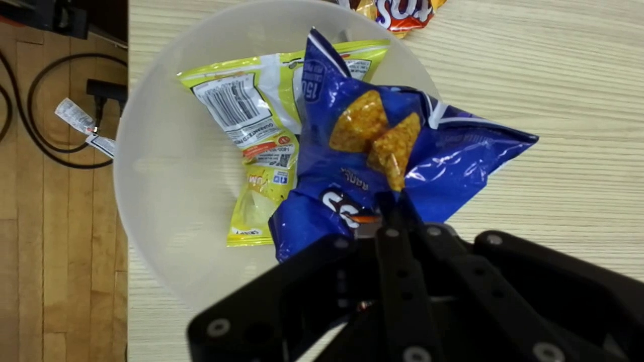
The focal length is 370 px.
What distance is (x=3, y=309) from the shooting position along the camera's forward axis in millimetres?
1047

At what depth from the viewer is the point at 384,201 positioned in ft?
0.513

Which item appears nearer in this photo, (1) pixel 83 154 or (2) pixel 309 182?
(2) pixel 309 182

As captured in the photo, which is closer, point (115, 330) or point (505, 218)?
point (505, 218)

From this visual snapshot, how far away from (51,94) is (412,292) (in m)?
1.178

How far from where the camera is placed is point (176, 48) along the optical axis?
0.200 meters

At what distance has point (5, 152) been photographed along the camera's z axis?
97.5cm

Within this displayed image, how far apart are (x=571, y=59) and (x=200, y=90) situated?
1.056ft

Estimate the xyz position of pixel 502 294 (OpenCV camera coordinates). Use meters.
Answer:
(0.043, 0.028, 0.090)

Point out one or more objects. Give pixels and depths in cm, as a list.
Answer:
- yellow snack bag (261, 205): 26.0 cm

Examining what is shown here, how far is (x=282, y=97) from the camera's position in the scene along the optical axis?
222mm

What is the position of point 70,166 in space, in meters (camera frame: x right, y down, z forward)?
(-0.694, -0.040, 1.011)

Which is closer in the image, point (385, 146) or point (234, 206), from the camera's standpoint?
point (385, 146)

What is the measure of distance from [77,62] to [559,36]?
108.6 centimetres

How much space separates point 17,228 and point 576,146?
1279mm

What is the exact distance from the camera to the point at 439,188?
0.160 meters

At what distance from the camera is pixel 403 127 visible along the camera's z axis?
0.507 feet

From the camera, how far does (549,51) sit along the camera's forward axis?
0.327 m
